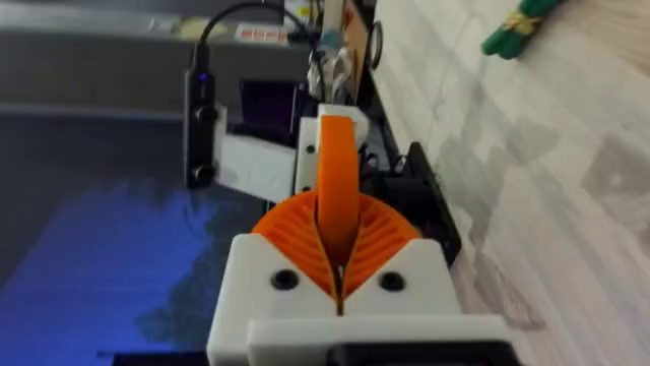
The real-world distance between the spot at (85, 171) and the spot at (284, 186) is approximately 3.28 m.
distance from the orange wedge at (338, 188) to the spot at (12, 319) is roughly 2.99 m
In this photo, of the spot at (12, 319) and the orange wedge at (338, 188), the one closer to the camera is the orange wedge at (338, 188).
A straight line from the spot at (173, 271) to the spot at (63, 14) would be 2.18 m long.
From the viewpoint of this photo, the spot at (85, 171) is 3.01 m away.
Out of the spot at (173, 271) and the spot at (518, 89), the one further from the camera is the spot at (173, 271).
